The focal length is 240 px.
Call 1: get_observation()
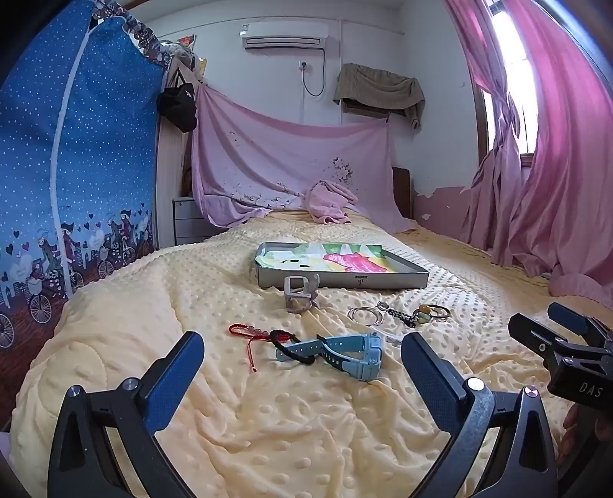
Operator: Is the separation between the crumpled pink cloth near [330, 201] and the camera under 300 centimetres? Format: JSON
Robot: {"estimate": true}
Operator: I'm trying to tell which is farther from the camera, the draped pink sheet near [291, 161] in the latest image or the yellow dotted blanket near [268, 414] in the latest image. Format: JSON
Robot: {"estimate": "draped pink sheet"}
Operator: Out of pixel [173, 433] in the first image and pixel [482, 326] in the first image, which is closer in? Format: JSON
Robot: {"estimate": "pixel [173, 433] in the first image"}
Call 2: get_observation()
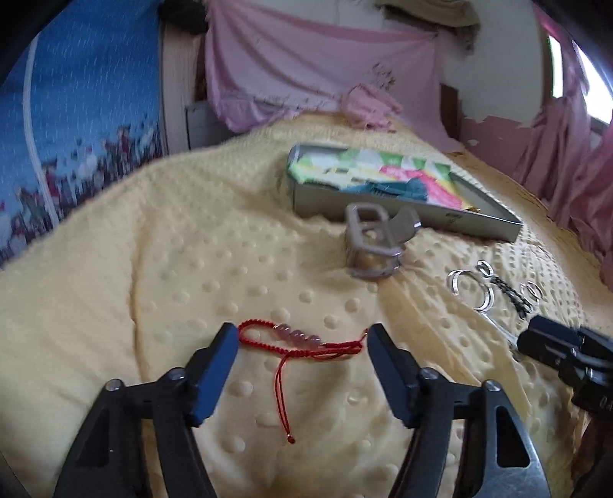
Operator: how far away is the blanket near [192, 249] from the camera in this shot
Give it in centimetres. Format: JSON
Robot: {"estimate_cm": 16.6}
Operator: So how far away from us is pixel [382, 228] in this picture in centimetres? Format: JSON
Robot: {"estimate_cm": 17.4}
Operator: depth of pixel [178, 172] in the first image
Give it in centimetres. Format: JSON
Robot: {"estimate_cm": 143.6}
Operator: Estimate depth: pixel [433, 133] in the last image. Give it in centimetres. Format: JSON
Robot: {"estimate_cm": 122.6}
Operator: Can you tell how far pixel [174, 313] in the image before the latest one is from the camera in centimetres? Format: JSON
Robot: {"estimate_cm": 26.0}
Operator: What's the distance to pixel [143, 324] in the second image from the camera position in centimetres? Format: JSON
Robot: {"estimate_cm": 10.8}
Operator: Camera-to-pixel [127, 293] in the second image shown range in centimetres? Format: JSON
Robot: {"estimate_cm": 12.0}
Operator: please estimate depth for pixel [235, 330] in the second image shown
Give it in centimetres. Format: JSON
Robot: {"estimate_cm": 10.8}
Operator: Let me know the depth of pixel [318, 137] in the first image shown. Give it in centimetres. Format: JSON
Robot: {"estimate_cm": 176.7}
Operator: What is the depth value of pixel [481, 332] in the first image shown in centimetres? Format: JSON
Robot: {"estimate_cm": 27.9}
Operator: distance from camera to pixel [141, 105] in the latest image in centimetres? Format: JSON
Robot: {"estimate_cm": 62.9}
